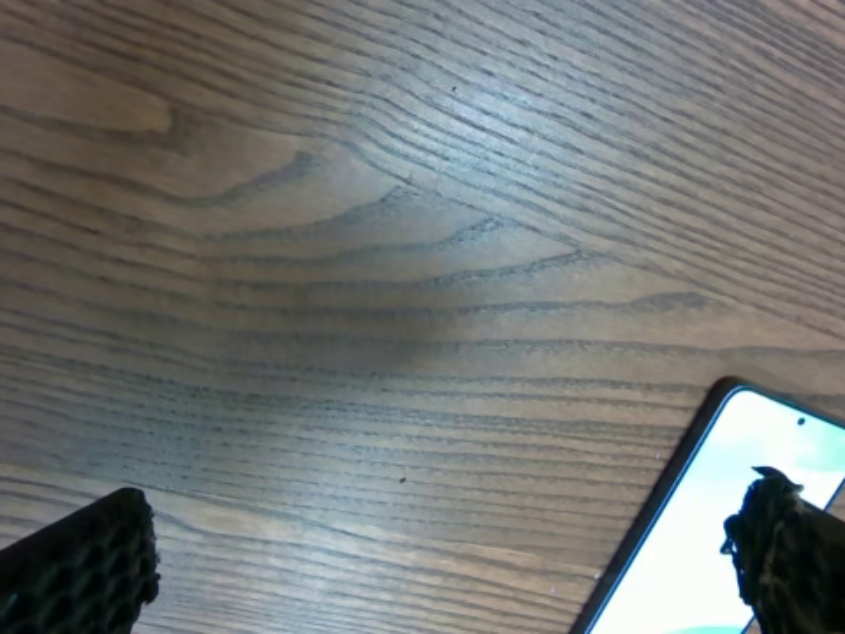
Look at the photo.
Query: need to line up on the phone near (x=668, y=592), how much each way
Roughly is fine. Don't use digits.
Result: Right: four inches and down: five inches.
Query: The phone near (x=668, y=592) — depth? Roughly is fine. Don't use digits.
Result: Nine inches.
